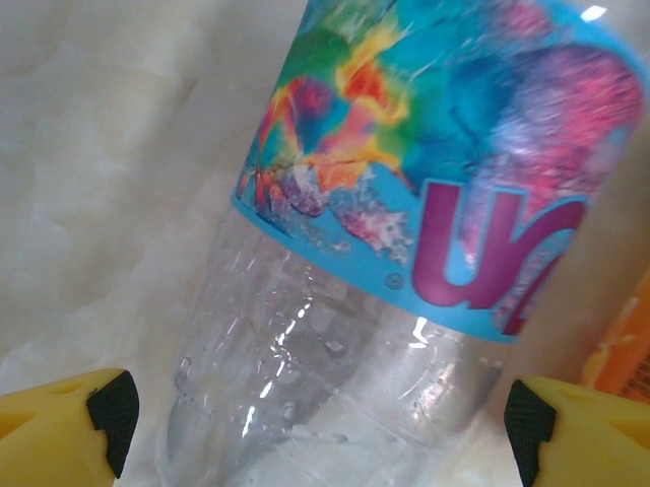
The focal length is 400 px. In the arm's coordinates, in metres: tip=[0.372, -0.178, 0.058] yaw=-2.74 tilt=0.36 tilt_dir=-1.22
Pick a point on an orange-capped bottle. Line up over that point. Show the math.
Orange-capped bottle: pixel (616, 370)
Going straight down, the gripper lands at: (319, 337)
Gap right in the image ≈ 0.081 m
Gap up in the image ≈ -0.001 m
Image right, in the arm's axes = (cos(yaw), sin(yaw)) = (cos(-2.74), sin(-2.74)) = (-0.920, -0.391)
Image up, in the arm's axes = (-sin(yaw), cos(yaw)) = (0.391, -0.920)
Move = gap right * image right + gap up * image up = 0.081 * (-0.920, -0.391) + (-0.001) * (0.391, -0.920) = (-0.075, -0.031) m
New position = tip + move = (0.372, -0.178) + (-0.075, -0.031) = (0.297, -0.209) m
Length of the move = sqrt((-0.075)^2 + (-0.031)^2) = 0.081 m
Lined up before the move (within 0.02 m)? 0.081 >= 0.02, so no
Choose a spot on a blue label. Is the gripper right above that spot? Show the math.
Blue label: pixel (439, 141)
Going straight down, the gripper lands at: (319, 337)
Gap right in the image ≈ 0.016 m
Gap up in the image ≈ 0.053 m
Image right, in the arm's axes = (cos(yaw), sin(yaw)) = (cos(-2.74), sin(-2.74)) = (-0.920, -0.391)
Image up, in the arm's axes = (-sin(yaw), cos(yaw)) = (0.391, -0.920)
Move = gap right * image right + gap up * image up = 0.016 * (-0.920, -0.391) + 0.053 * (0.391, -0.920) = (0.006, -0.055) m
New position = tip + move = (0.372, -0.178) + (0.006, -0.055) = (0.378, -0.233) m
Length of the move = sqrt(0.006^2 + (-0.055)^2) = 0.055 m
Lined up (within 0.02 m)? 0.055 >= 0.02, so no
